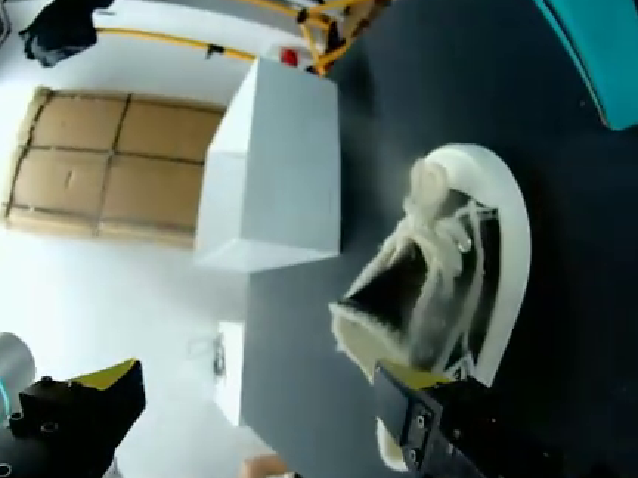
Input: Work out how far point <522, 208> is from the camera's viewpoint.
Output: Depth: 19.3 cm.
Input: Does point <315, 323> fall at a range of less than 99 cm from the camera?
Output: yes
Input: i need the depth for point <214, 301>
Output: It's roughly 149.9 cm from the lens.
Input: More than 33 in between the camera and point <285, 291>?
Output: no
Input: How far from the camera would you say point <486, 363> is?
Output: Depth: 18.2 cm.
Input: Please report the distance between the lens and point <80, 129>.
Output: 119.3 cm or so.
